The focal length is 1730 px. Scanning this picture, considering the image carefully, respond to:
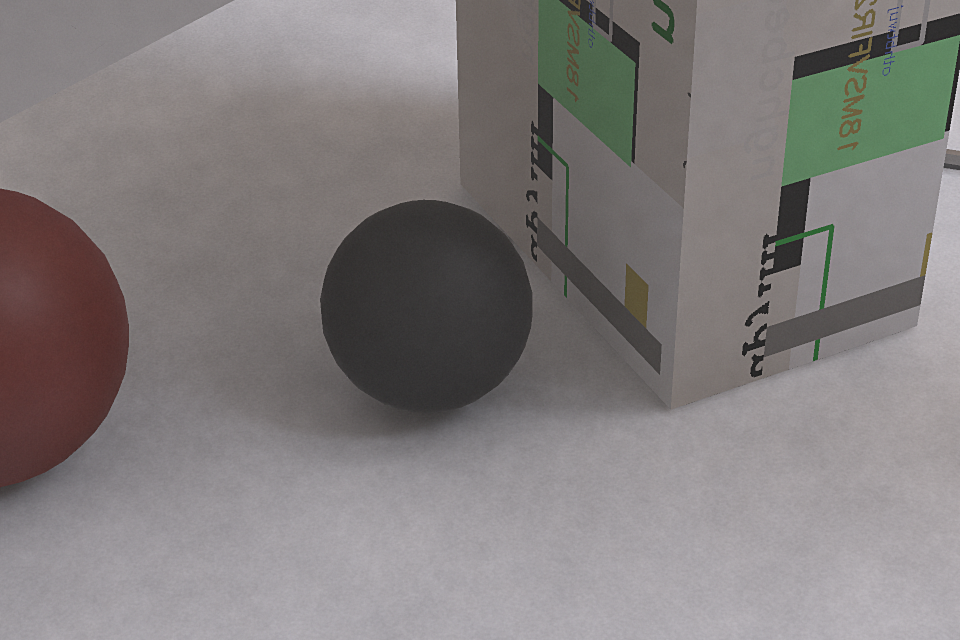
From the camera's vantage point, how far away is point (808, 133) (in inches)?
12.95

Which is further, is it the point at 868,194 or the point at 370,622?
the point at 868,194

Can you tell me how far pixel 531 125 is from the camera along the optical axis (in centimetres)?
37.7

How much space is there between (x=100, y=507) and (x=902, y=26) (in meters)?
0.18

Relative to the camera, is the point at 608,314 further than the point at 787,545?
Yes

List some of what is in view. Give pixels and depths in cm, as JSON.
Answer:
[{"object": "ball", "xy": [426, 306], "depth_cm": 32.7}]

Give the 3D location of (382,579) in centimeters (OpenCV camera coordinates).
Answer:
(-1.8, 4.8, 31.7)

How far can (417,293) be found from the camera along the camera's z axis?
0.33 meters

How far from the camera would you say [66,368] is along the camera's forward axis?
312 millimetres

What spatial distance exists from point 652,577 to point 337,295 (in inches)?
3.19

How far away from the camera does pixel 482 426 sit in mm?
351

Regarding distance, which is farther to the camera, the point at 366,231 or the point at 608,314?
the point at 608,314

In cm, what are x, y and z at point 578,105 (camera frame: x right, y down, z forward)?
(2.0, -4.4, 35.3)

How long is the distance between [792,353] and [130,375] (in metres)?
0.14

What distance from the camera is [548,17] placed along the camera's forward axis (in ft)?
1.16

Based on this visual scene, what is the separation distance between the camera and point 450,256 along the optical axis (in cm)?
33.0

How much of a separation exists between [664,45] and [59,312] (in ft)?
0.39

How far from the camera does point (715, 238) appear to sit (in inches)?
13.10
